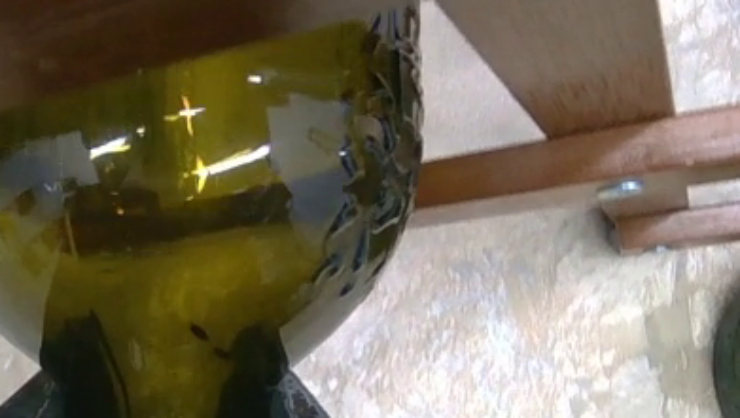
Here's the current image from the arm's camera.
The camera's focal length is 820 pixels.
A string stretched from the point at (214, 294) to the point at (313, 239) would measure 1.4 centimeters.
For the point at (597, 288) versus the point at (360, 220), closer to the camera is the point at (360, 220).
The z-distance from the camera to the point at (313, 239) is 10.2 centimeters.
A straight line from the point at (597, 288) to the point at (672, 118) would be 12.0 centimeters long.
